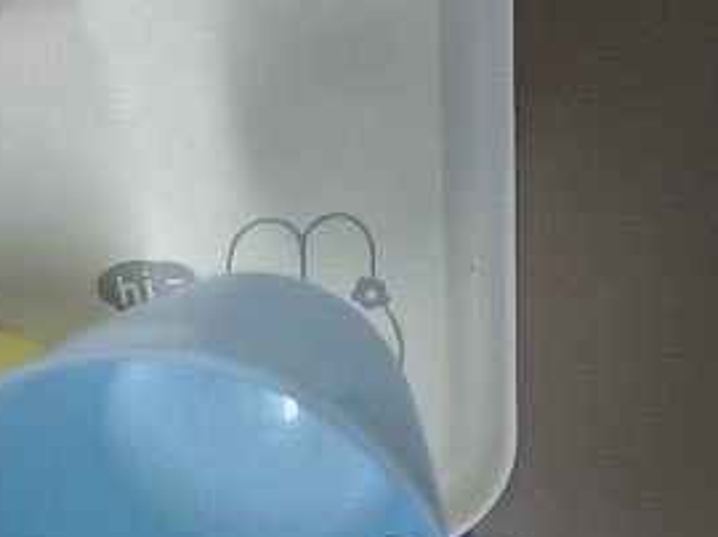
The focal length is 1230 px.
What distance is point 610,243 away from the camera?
353mm

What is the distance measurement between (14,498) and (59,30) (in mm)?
176

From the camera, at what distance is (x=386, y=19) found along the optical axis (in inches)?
13.06

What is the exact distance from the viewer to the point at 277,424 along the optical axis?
0.220 metres

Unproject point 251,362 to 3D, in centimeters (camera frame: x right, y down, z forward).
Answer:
(-1.3, 1.1, 15.3)

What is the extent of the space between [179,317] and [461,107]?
0.174 m

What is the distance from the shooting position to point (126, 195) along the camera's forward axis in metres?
0.346

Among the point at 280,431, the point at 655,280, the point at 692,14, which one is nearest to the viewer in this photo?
the point at 280,431

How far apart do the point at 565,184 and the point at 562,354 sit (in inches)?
2.01

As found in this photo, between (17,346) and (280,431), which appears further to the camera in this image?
(17,346)

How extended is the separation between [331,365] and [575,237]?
192 mm

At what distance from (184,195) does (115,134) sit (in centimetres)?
2.6

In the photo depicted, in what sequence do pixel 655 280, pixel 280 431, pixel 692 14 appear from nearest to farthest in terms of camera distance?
pixel 280 431
pixel 692 14
pixel 655 280

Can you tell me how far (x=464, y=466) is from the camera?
369 millimetres

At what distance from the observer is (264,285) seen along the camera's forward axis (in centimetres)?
21.9

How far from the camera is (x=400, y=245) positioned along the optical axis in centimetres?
35.1

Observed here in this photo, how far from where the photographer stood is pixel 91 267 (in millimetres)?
352

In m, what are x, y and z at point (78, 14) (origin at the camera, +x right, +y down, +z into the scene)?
(-0.076, -0.069, 0.331)

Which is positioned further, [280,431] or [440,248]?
[440,248]

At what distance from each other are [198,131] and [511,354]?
109 millimetres

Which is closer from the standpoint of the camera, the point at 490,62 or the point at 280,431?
the point at 280,431

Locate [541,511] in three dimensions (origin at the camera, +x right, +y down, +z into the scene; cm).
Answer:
(5.5, 7.3, 37.8)

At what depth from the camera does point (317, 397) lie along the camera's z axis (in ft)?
0.488
